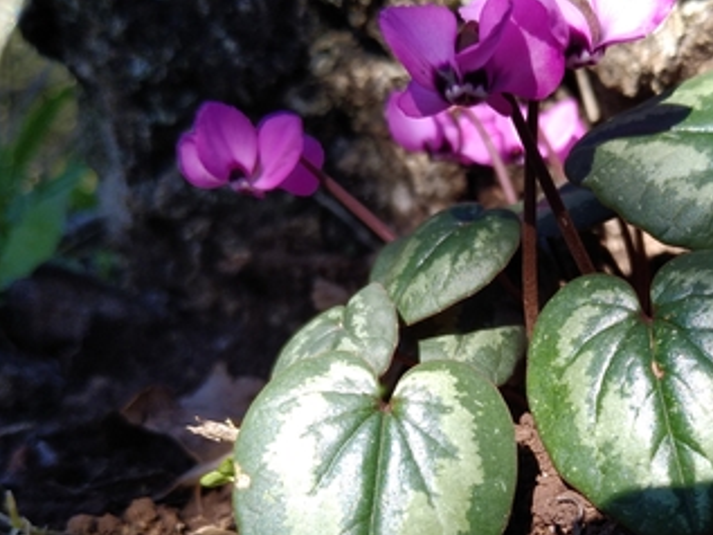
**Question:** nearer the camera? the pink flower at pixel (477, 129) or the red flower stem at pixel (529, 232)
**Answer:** The closer one is the red flower stem.

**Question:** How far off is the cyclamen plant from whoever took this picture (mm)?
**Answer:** Estimated at 197 mm.

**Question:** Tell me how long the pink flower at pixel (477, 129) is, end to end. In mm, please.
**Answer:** Maybe 33 mm.

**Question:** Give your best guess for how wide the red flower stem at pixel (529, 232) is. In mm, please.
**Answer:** 2 mm, roughly.

